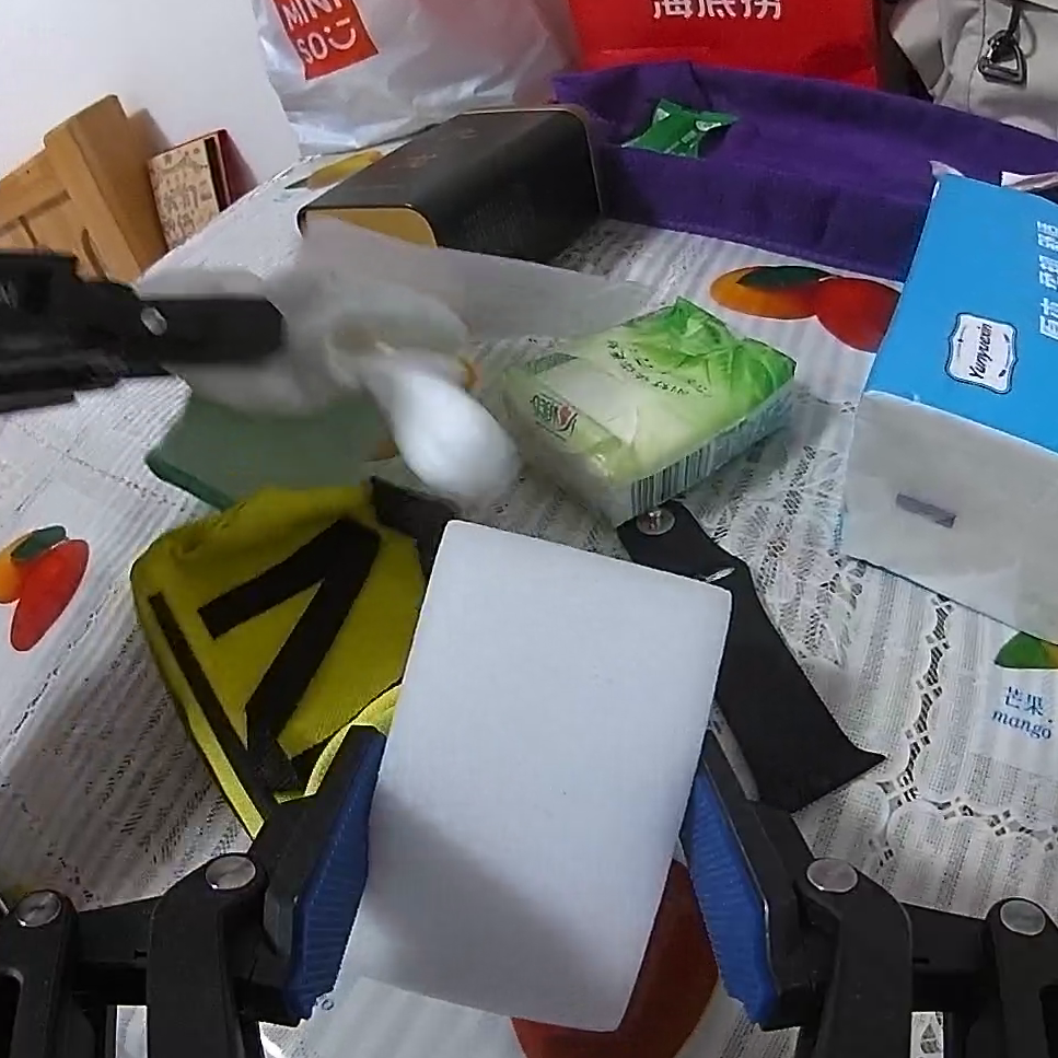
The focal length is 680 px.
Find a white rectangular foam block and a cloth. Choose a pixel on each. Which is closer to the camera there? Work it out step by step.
White rectangular foam block: at (557, 685), depth ~ 10.5 cm
Cloth: at (800, 190), depth ~ 23.4 cm
Compare the depths: 10.5 < 23.4
Closer to the camera: white rectangular foam block
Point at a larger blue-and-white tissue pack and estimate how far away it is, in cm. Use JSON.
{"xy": [1024, 463], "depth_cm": 10.9}
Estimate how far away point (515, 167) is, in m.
0.235
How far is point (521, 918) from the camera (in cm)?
9.5
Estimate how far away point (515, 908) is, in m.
0.096
